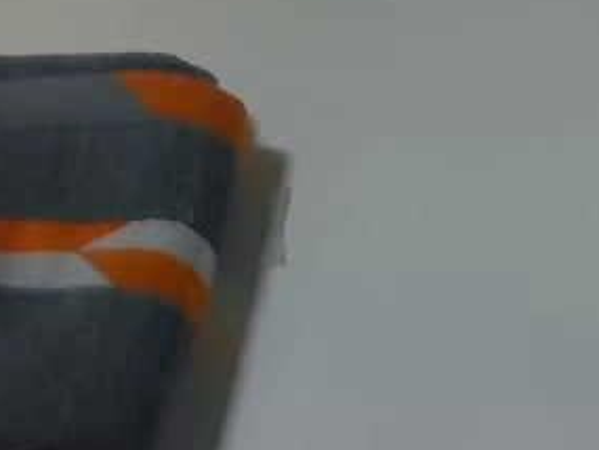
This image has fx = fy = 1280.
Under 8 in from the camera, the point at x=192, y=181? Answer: no
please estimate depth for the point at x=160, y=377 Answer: approximately 16.9 in
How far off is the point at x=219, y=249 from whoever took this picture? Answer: approximately 18.8 in
